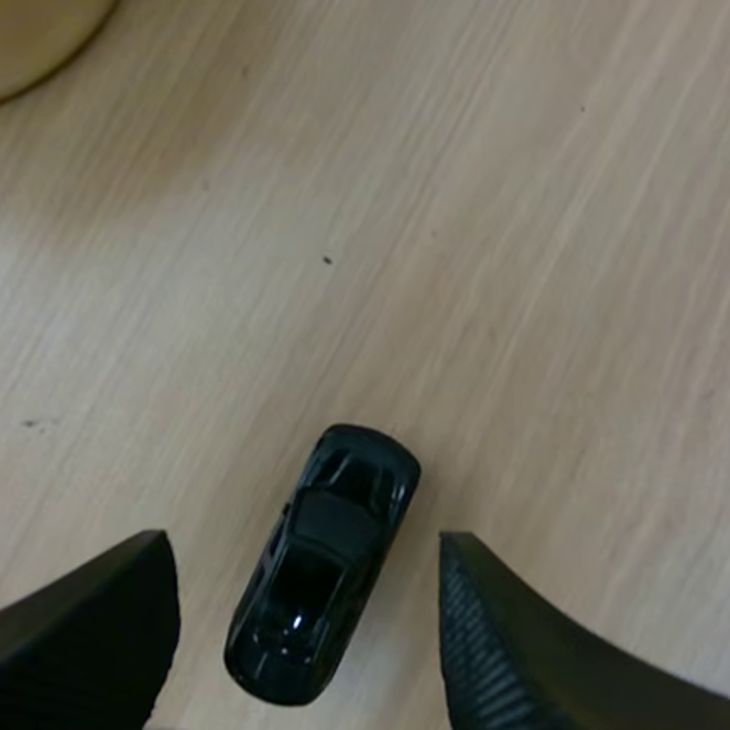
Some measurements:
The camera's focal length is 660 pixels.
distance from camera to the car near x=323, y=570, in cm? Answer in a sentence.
The camera sees the car near x=323, y=570 at a depth of 14.9 centimetres.
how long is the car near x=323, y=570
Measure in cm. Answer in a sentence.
The real-world length of the car near x=323, y=570 comes to approximately 6.6 centimetres.
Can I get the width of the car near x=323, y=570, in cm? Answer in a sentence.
Side to side, the width of the car near x=323, y=570 is about 2.6 centimetres.
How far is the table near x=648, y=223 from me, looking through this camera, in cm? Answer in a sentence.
The z-distance from the camera to the table near x=648, y=223 is 17.1 centimetres.
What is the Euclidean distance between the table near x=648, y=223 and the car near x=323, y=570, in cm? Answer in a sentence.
The table near x=648, y=223 and the car near x=323, y=570 are 12.0 centimetres apart.
